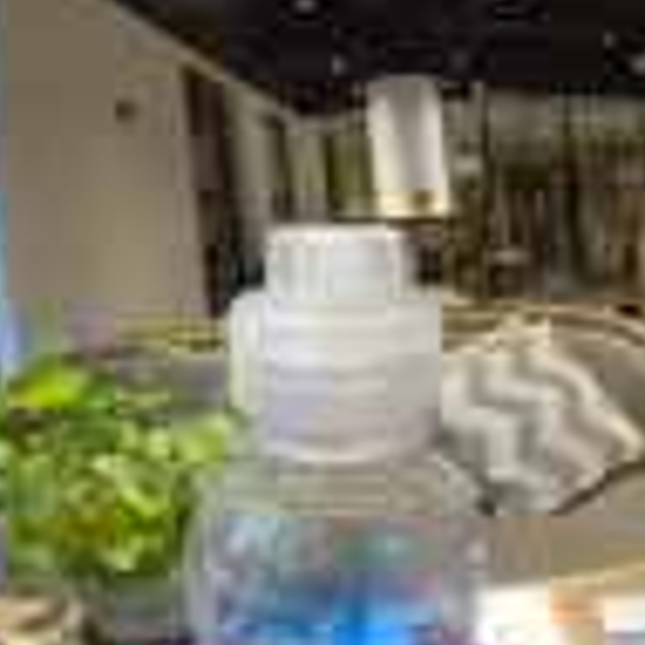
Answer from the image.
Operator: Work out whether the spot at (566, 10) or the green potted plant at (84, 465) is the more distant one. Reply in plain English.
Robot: Between the spot at (566, 10) and the green potted plant at (84, 465), the object deeper in the scene is the spot at (566, 10).
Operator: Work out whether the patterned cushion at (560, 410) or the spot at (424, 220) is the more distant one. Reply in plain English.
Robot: Between the patterned cushion at (560, 410) and the spot at (424, 220), the object deeper in the scene is the spot at (424, 220).
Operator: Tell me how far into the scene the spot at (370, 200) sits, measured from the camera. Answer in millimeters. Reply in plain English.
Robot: From the viewpoint of this photo, the spot at (370, 200) is 6145mm away.
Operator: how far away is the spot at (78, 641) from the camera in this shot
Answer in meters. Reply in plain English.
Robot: Along the camera's viewing axis, the spot at (78, 641) is 0.460m out.
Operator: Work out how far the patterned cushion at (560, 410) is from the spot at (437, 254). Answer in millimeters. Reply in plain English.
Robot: As the crow flies, the patterned cushion at (560, 410) to the spot at (437, 254) is 3450mm.
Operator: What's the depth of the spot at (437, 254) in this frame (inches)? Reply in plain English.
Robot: The range from the camera to the spot at (437, 254) is 179.4in.
